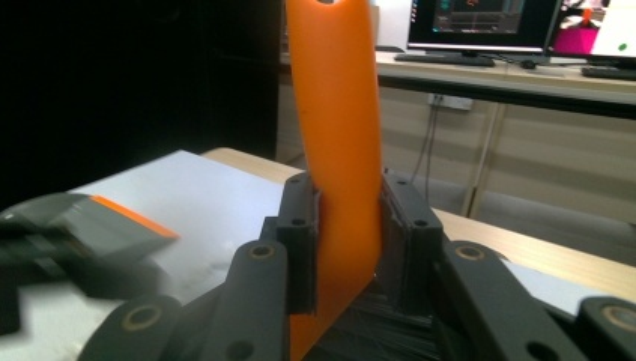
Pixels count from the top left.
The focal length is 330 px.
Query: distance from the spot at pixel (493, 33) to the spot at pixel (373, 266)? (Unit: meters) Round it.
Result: 1.66
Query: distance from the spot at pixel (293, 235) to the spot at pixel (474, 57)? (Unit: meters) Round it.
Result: 1.68
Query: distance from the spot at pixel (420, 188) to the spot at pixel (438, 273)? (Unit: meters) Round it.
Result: 1.48
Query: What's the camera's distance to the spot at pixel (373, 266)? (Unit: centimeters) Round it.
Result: 9
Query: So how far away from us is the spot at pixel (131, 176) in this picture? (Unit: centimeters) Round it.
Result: 53
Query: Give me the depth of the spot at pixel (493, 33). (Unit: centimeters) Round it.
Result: 142
